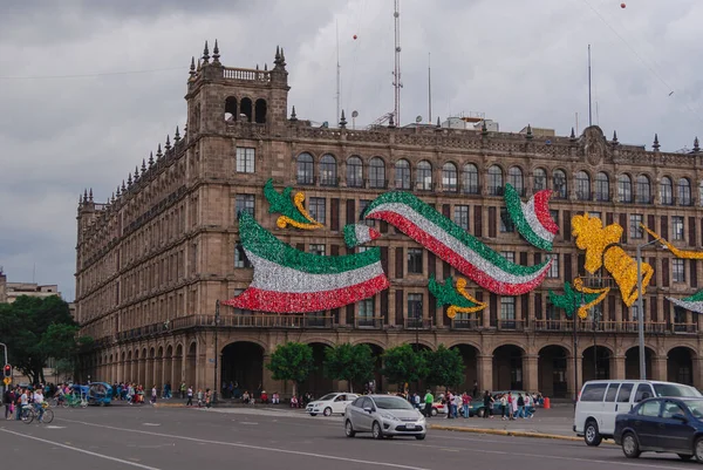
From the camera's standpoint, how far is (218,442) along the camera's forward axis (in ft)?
111

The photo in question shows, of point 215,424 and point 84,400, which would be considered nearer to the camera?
point 215,424

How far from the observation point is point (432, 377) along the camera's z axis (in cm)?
7750

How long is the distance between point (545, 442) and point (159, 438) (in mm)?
12372

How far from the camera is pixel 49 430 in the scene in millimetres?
41562

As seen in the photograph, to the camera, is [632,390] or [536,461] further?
[632,390]

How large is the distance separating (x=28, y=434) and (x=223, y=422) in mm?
12691

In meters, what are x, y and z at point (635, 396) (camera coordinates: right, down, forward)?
(8.26, 4.70, 33.34)

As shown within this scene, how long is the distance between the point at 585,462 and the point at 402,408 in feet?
37.5

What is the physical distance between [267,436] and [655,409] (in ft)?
47.0

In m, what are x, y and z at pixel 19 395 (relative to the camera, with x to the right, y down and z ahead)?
(-16.57, 8.01, 57.19)

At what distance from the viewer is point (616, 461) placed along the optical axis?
27188mm

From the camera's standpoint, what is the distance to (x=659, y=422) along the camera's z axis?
28.0m

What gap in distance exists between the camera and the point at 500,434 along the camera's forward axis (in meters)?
43.4

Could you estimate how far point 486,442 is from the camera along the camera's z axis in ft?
117

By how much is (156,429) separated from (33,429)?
4.61 metres

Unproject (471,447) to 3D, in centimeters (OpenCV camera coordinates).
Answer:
(341, 602, 3256)

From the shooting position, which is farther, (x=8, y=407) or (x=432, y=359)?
(x=432, y=359)

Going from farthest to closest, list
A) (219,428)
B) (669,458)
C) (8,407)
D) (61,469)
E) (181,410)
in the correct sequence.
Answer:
1. (181,410)
2. (8,407)
3. (219,428)
4. (669,458)
5. (61,469)

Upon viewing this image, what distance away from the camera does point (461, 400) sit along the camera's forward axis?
60.0 metres

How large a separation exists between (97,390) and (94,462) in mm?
53954

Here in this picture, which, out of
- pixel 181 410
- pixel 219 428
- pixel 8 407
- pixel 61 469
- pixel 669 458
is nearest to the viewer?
pixel 61 469

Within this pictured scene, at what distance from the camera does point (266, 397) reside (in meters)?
78.0
